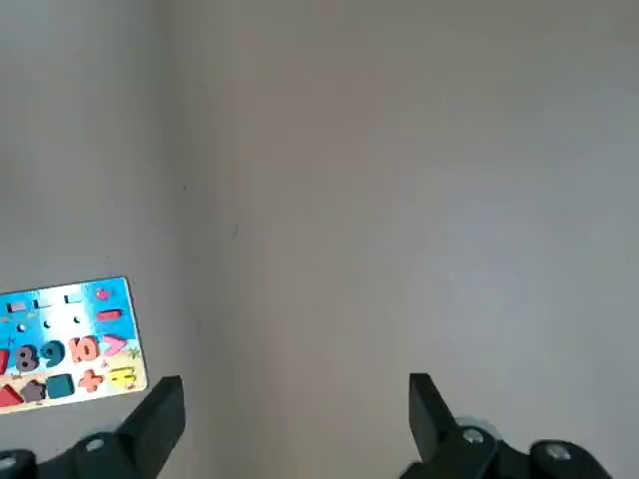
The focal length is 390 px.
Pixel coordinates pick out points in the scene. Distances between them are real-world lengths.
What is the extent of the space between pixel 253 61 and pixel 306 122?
11.5 cm

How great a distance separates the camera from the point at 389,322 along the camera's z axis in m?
0.604

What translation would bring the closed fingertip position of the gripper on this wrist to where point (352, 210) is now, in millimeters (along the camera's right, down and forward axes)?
(57, -102, 430)

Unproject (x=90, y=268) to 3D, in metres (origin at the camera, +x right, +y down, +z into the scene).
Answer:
(-0.345, 0.042, 0.575)

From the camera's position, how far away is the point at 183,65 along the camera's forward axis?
552 mm

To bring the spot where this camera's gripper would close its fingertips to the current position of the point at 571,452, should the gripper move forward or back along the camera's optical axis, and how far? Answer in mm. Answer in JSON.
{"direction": "back", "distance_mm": 68}

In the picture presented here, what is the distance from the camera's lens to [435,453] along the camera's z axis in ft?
0.306

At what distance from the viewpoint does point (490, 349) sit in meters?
0.614

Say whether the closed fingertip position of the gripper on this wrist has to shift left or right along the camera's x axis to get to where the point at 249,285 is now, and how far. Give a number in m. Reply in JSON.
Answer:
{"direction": "left", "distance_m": 0.100}

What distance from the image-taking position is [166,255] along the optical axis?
22.75 inches

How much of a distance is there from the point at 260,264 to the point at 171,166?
195 mm

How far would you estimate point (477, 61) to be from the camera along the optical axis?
0.570 metres

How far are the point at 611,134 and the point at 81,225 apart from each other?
81.6 centimetres

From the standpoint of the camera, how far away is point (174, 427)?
0.131m

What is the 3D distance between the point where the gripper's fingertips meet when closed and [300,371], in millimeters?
475

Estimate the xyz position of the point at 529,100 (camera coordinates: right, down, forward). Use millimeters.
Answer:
(316, -213, 580)

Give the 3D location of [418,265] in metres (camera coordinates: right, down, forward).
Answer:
(0.151, 0.038, 0.596)

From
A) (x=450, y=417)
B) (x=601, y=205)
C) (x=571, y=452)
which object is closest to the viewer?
(x=571, y=452)

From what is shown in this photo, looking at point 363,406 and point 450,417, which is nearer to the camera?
point 450,417

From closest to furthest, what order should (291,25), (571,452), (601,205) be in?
(571,452), (291,25), (601,205)

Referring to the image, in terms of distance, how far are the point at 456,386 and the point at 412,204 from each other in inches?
11.89

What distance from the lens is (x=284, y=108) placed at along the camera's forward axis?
56.5cm

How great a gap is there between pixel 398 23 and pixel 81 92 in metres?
0.468

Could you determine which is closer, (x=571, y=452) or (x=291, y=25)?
(x=571, y=452)

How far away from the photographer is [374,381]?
0.612 meters

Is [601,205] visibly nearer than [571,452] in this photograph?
No

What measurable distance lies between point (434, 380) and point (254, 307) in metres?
0.309
